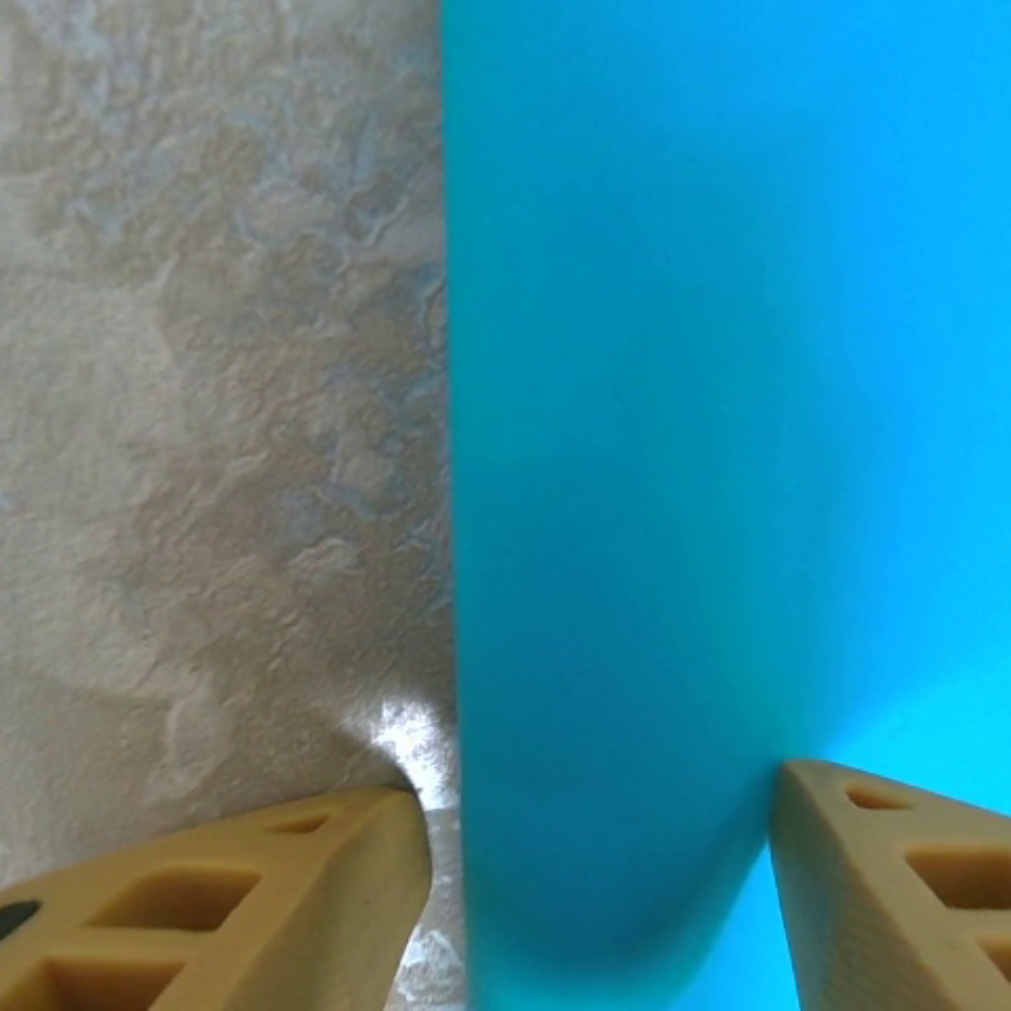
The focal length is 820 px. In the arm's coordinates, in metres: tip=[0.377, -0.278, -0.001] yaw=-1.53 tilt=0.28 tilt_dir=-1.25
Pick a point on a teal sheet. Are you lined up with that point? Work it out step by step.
Teal sheet: pixel (833, 289)
Going straight down, the gripper lands at: (575, 799)
Offset right in the image: about 0.023 m
Offset up in the image: about 0.057 m
Image right, in the arm's axes = (cos(yaw), sin(yaw)) = (cos(-1.53), sin(-1.53)) = (0.041, -0.999)
Image up, in the arm's axes = (-sin(yaw), cos(yaw)) = (0.999, 0.041)
Move = offset right * image right + offset up * image up = 0.023 * (0.041, -0.999) + 0.057 * (0.999, 0.041) = (0.058, -0.021) m
New position = tip + move = (0.377, -0.278) + (0.058, -0.021) = (0.435, -0.299) m
Length of the move = sqrt(0.058^2 + (-0.021)^2) = 0.062 m
Lined up (within 0.02 m)? 0.062 >= 0.02, so no
